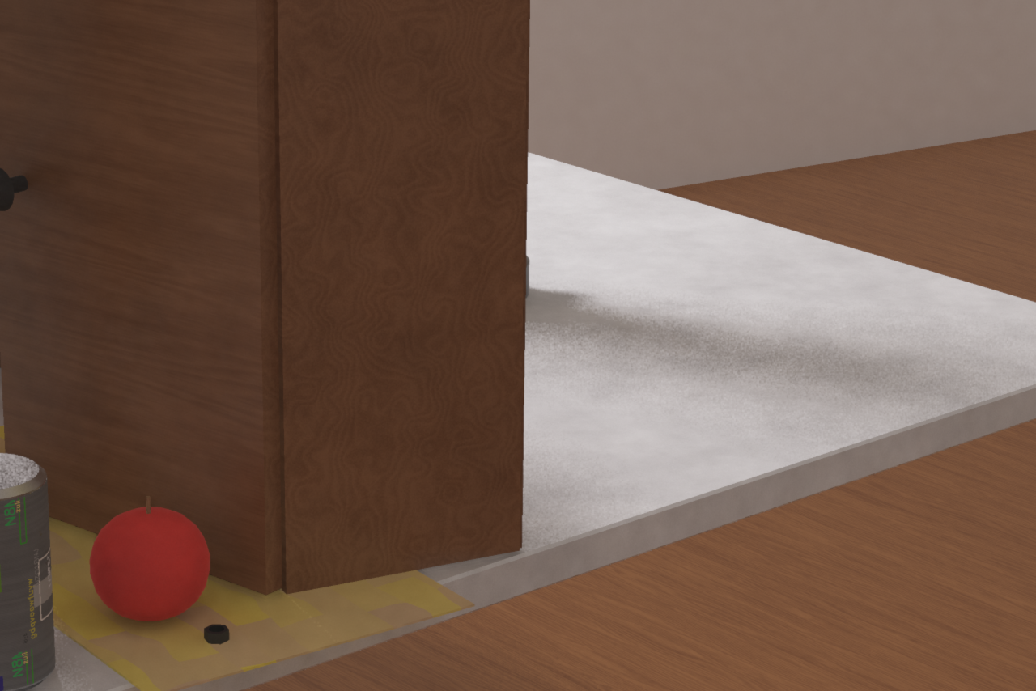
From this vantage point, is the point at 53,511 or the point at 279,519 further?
the point at 53,511

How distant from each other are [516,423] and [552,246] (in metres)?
0.691

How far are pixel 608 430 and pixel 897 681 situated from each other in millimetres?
1666

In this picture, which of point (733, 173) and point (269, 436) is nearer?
point (269, 436)

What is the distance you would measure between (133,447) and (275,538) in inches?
4.57

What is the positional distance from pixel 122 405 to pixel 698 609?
2.107 metres

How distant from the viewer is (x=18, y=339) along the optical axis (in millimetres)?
1715

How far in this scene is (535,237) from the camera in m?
2.376

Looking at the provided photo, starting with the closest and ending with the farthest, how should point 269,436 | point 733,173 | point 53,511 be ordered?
point 269,436, point 53,511, point 733,173

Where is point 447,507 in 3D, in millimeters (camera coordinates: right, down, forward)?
(-43, 100, 1668)

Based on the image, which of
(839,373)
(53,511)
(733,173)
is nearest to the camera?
(53,511)

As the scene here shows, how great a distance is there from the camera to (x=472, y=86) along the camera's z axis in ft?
5.220

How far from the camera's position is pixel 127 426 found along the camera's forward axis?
5.473 ft

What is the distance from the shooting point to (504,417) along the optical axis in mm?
1668

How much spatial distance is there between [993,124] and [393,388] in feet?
15.674

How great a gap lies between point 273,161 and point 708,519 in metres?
0.433

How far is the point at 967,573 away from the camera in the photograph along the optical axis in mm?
3822

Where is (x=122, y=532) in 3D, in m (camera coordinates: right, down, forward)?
(-0.229, 0.108, 1.568)

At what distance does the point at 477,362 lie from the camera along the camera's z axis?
1648 mm

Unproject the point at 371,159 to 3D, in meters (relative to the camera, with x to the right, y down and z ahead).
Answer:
(-0.085, -0.108, 1.575)

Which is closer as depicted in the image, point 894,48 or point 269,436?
point 269,436

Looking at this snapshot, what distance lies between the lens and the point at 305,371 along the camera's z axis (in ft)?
5.233

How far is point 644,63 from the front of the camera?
5648 millimetres
